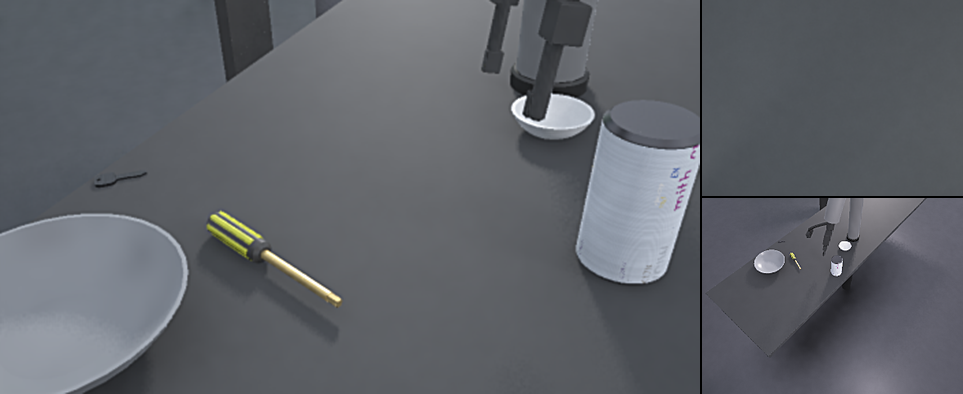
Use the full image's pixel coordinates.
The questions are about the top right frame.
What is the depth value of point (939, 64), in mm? I'd estimate 210mm.
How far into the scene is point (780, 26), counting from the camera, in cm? About 19.7cm.
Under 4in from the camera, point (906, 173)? no
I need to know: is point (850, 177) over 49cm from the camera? no
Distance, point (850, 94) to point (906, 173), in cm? 6.6cm or so.
